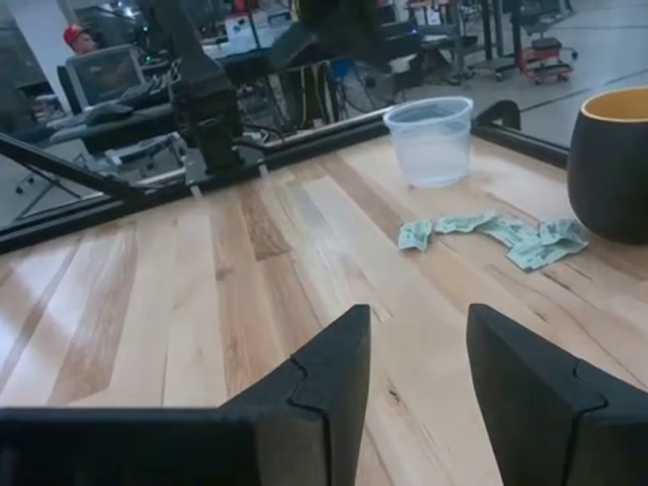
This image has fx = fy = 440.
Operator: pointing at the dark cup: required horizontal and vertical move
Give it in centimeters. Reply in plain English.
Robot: 17.5 cm right and 0.5 cm up, then it's aligned.
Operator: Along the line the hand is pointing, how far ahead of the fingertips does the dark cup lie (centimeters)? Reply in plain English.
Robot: The dark cup is 21.0 cm ahead.
